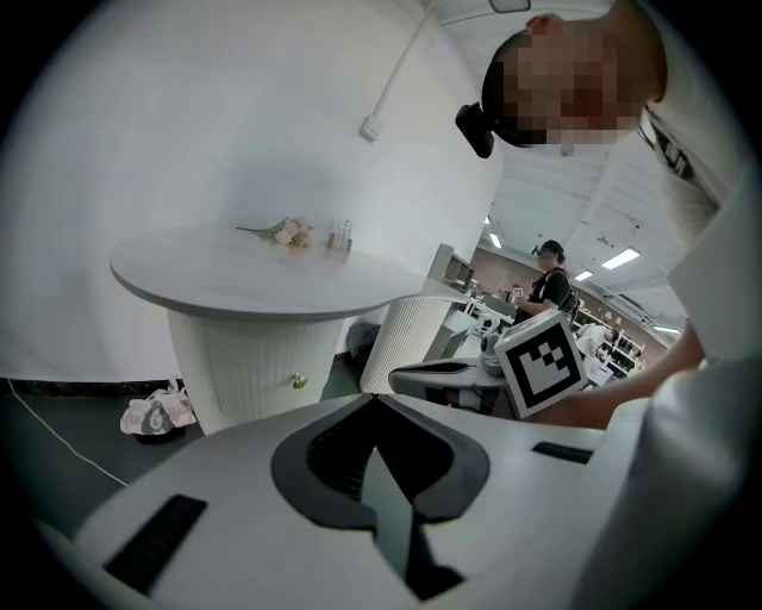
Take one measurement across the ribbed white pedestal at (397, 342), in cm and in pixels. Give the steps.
Physical size ≈ 27.2 cm
Edges: (379, 333), (424, 355)
Apparent size = sqrt((424 - 379)^2 + (355 - 333)^2) = 50 px
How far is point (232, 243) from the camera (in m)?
0.293
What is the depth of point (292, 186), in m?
0.567
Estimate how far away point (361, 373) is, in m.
1.210
